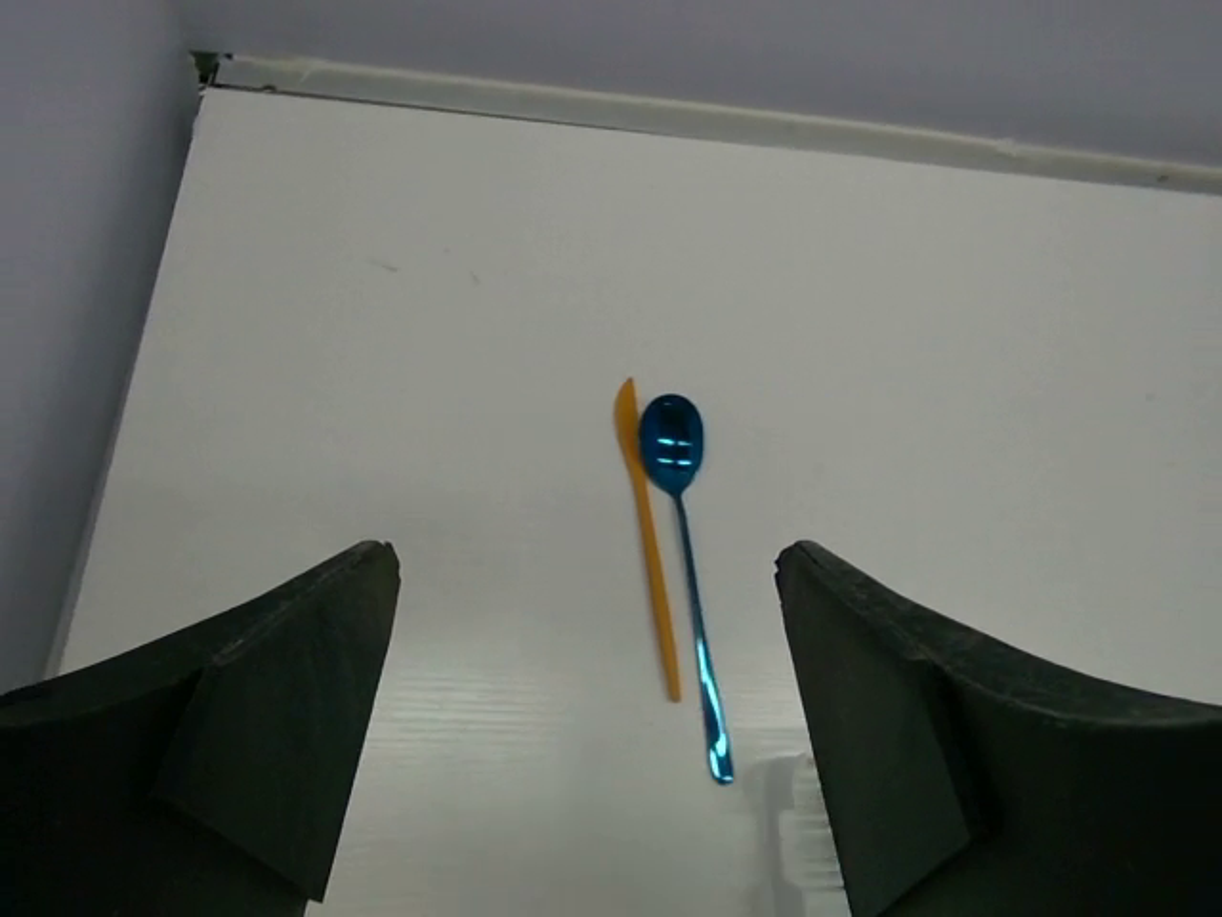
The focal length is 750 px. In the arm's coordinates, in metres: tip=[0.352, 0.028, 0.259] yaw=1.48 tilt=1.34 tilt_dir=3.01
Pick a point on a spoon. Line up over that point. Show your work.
Spoon: pixel (673, 446)
Where the gripper would land: (533, 717)
Offset right in the picture ≈ 0.072 m
Offset up in the picture ≈ 0.144 m
Picture right, in the arm's axes = (cos(yaw), sin(yaw)) = (cos(1.48), sin(1.48)) = (0.091, 0.996)
Picture up, in the arm's axes = (-sin(yaw), cos(yaw)) = (-0.996, 0.091)
Move = offset right × picture right + offset up × picture up = 0.072 × (0.091, 0.996) + 0.144 × (-0.996, 0.091) = (-0.137, 0.085) m
Goal = tip + move = (0.352, 0.028) + (-0.137, 0.085) = (0.215, 0.113) m
Distance to move = √((-0.137)² + 0.085²) = 0.161 m
Already lined up (within 0.02 m)? 0.161 ≥ 0.02, so no
